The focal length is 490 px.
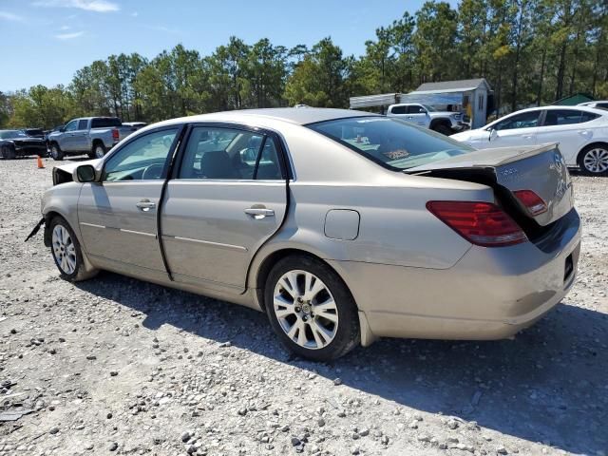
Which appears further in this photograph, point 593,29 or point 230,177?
point 593,29

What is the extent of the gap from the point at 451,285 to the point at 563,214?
1.00 metres

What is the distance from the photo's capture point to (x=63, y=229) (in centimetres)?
480

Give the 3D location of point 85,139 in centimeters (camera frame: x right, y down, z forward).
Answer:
(-910, -369, 2025)

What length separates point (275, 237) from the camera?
3.01 m

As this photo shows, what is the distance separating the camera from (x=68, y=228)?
4688 mm

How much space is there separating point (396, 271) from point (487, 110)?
4427cm

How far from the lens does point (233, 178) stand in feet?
11.1

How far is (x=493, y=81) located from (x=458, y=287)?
55.7 m

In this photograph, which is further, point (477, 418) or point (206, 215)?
point (206, 215)

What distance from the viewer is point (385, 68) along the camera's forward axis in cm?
5003

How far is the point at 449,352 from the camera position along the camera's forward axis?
3184 millimetres

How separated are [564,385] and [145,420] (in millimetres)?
2347

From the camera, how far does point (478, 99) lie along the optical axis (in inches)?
1521

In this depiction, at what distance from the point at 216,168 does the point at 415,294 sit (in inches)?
67.9

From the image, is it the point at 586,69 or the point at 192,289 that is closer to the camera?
the point at 192,289

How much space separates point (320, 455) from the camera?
2.32 m

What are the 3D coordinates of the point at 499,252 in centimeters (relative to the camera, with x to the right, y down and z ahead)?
(96, 12, 240)

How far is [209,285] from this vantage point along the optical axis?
3.54 meters

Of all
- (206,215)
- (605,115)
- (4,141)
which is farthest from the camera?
(4,141)

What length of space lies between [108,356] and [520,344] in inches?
110

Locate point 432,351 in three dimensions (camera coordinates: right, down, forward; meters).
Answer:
(0.85, 0.82, 3.21)

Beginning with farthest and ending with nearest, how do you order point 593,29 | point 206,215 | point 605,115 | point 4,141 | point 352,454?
1. point 593,29
2. point 4,141
3. point 605,115
4. point 206,215
5. point 352,454
